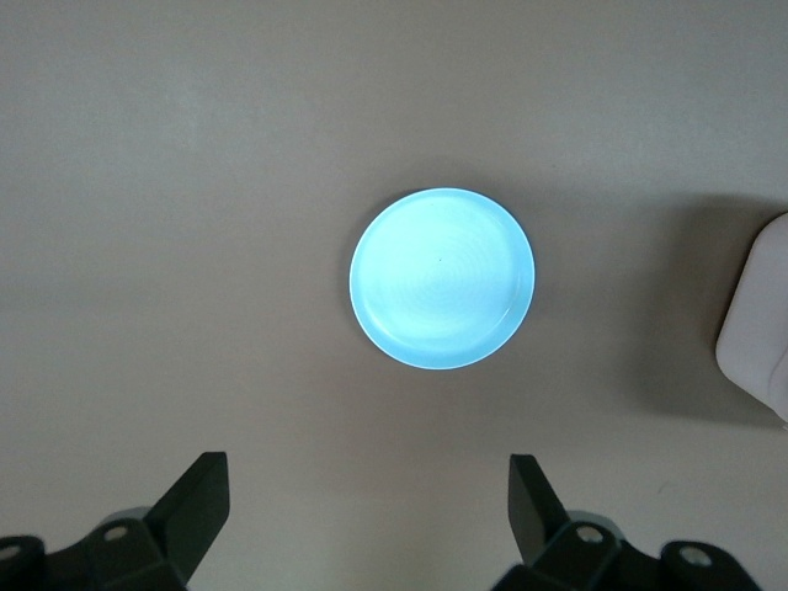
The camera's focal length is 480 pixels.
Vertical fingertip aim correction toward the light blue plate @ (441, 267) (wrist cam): up
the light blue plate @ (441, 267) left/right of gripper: right
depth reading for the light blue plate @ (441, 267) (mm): 485
